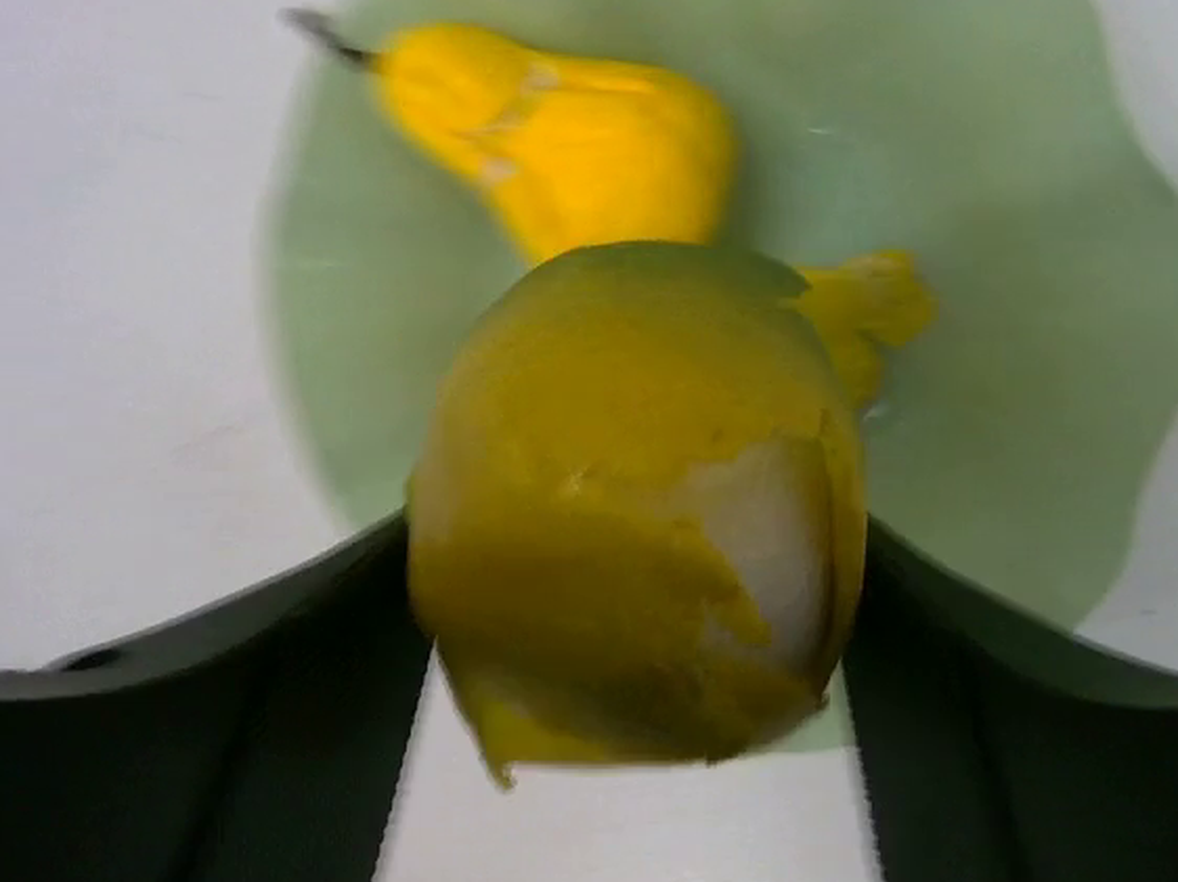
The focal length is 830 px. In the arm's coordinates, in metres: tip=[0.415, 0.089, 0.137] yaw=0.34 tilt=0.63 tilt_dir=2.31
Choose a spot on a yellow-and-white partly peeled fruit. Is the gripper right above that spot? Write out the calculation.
Yellow-and-white partly peeled fruit: pixel (640, 512)
Spot straight below the gripper: (636, 508)
Gap right in the picture ≈ 0.016 m
Gap up in the picture ≈ 0.022 m
Picture right, in the arm's axes = (cos(yaw), sin(yaw)) = (cos(0.34), sin(0.34)) = (0.943, 0.333)
Picture up, in the arm's axes = (-sin(yaw), cos(yaw)) = (-0.333, 0.943)
Move = gap right × picture right + gap up × picture up = 0.016 × (0.943, 0.333) + 0.022 × (-0.333, 0.943) = (0.008, 0.026) m
Goal = tip + move = (0.415, 0.089) + (0.008, 0.026) = (0.423, 0.115) m
Length of the move = √(0.008² + 0.026²) = 0.027 m
Lined up (within 0.02 m)? 0.027 ≥ 0.02, so no
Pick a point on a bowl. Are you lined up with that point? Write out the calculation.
Bowl: pixel (1028, 179)
Spot straight below the gripper: (636, 508)
Gap right in the picture ≈ 0.068 m
Gap up in the picture ≈ 0.058 m
Picture right, in the arm's axes = (cos(yaw), sin(yaw)) = (cos(0.34), sin(0.34)) = (0.943, 0.333)
Picture up, in the arm's axes = (-sin(yaw), cos(yaw)) = (-0.333, 0.943)
Move = gap right × picture right + gap up × picture up = 0.068 × (0.943, 0.333) + 0.058 × (-0.333, 0.943) = (0.045, 0.077) m
Goal = tip + move = (0.415, 0.089) + (0.045, 0.077) = (0.460, 0.166) m
Length of the move = √(0.045² + 0.077²) = 0.089 m
Lined up (within 0.02 m)? 0.089 ≥ 0.02, so no
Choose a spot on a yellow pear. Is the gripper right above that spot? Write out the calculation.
Yellow pear: pixel (562, 130)
Spot straight below the gripper: (636, 508)
Gap right in the picture ≈ -0.036 m
Gap up in the picture ≈ 0.067 m
Picture right, in the arm's axes = (cos(yaw), sin(yaw)) = (cos(0.34), sin(0.34)) = (0.943, 0.333)
Picture up, in the arm's axes = (-sin(yaw), cos(yaw)) = (-0.333, 0.943)
Move = gap right × picture right + gap up × picture up = -0.036 × (0.943, 0.333) + 0.067 × (-0.333, 0.943) = (-0.056, 0.051) m
Goal = tip + move = (0.415, 0.089) + (-0.056, 0.051) = (0.359, 0.140) m
Length of the move = √((-0.056)² + 0.051²) = 0.076 m
Lined up (within 0.02 m)? 0.076 ≥ 0.02, so no
